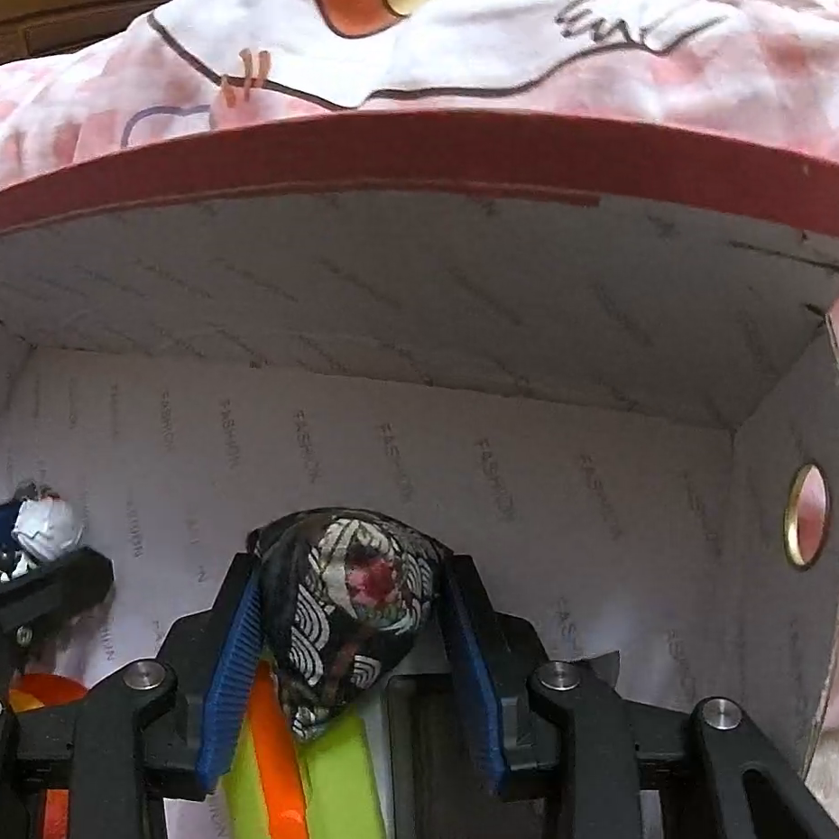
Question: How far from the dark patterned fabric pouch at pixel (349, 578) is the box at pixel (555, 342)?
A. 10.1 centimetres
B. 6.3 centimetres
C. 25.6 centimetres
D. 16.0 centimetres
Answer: B. 6.3 centimetres

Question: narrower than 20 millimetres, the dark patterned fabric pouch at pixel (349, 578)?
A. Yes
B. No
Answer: B. No

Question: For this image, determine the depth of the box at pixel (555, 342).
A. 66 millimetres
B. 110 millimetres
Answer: B. 110 millimetres

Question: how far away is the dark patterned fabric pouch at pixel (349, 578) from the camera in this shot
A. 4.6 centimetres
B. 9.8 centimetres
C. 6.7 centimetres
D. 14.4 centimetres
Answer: B. 9.8 centimetres

